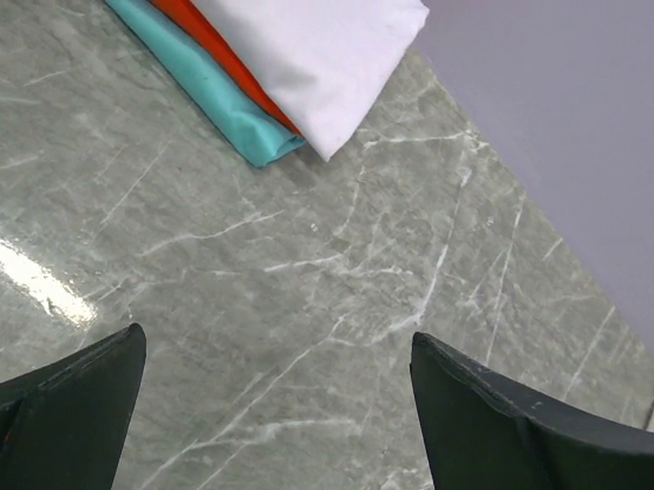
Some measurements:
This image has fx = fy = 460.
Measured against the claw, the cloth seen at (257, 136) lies left.
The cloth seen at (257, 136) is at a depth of 36.7 centimetres.
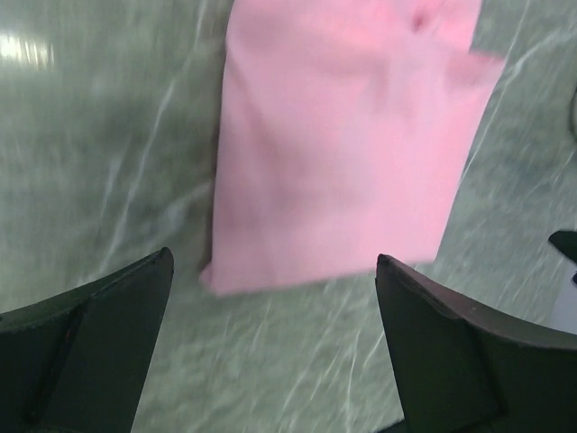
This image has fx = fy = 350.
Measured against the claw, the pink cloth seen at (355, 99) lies right.
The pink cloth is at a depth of 23.6 centimetres.
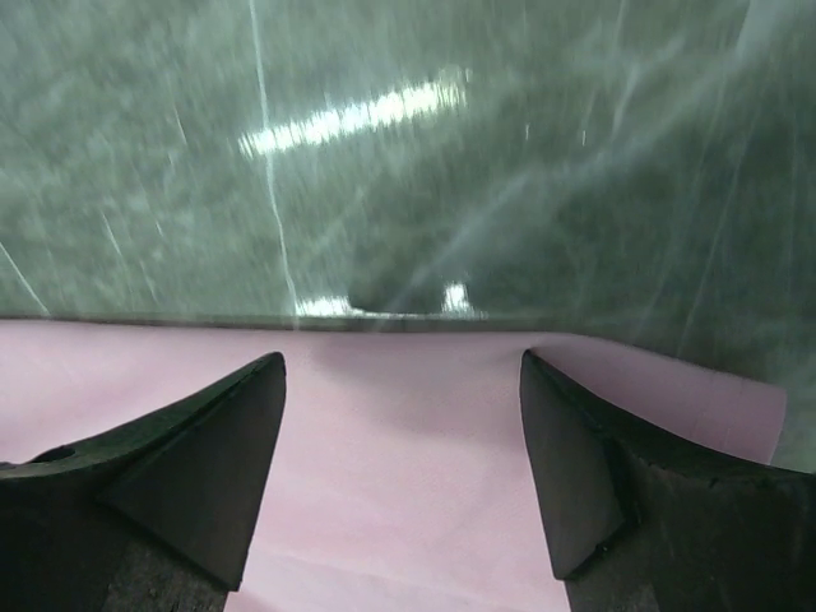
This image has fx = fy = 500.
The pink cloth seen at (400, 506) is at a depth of 19.8 centimetres.
